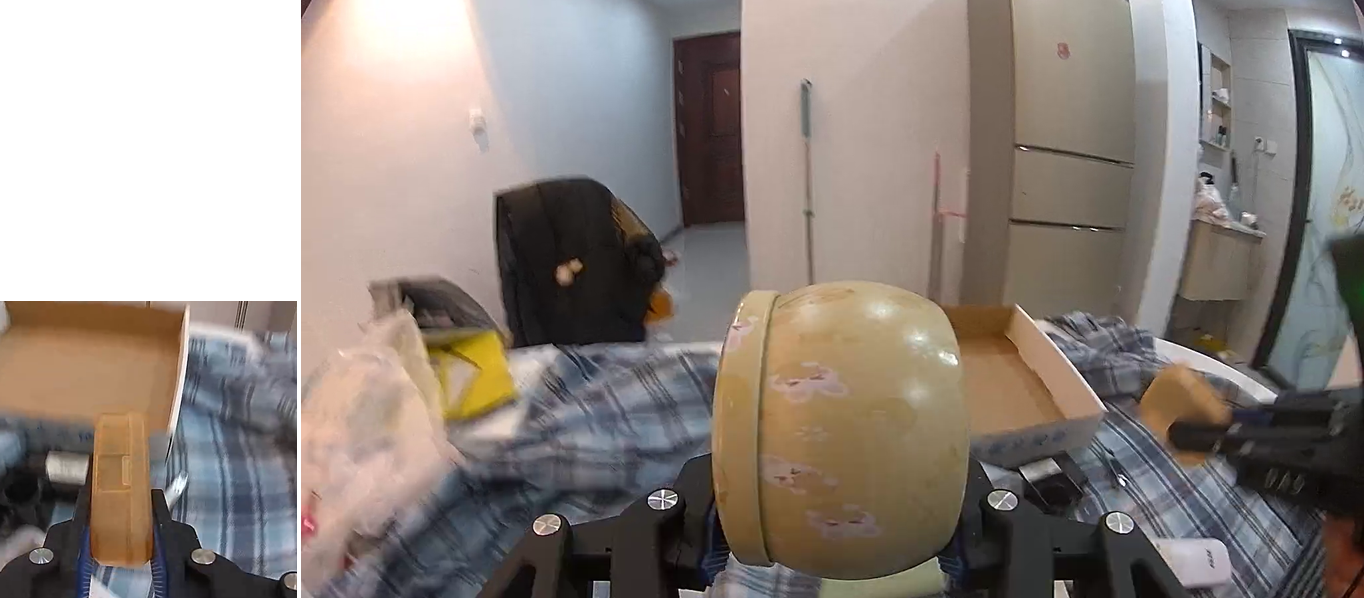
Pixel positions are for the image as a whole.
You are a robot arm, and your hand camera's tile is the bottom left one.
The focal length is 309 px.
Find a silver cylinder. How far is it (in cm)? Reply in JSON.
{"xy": [65, 467], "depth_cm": 22.2}
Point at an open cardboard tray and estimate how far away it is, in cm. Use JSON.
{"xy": [77, 364], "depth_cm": 32.9}
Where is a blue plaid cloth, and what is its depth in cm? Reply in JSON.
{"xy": [293, 485], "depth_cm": 21.9}
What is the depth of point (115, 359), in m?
0.33
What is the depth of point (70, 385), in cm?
30.6
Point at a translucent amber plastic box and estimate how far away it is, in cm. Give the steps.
Position in the image: (121, 485)
Edge pixels: (92, 491), (150, 489)
Apparent span = √((150 - 92)² + (491 - 489)²) = 58 px
Real span ≈ 2.0 cm
Distance = focal length · real span / apparent span = 309 · 2.0 / 58 = 10.7 cm
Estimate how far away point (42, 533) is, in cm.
19.1
